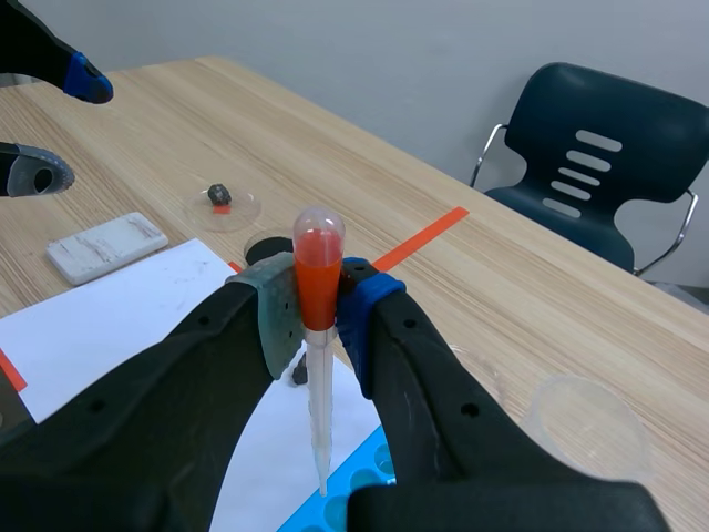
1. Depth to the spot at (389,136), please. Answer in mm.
1337 millimeters.
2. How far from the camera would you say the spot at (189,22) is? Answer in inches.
47.6 inches.
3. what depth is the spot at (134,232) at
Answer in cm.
47.1 centimeters.
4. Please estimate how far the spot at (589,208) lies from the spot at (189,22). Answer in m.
1.250 meters.
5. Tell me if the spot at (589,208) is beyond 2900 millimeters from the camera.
No.
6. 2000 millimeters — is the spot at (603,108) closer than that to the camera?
Yes.
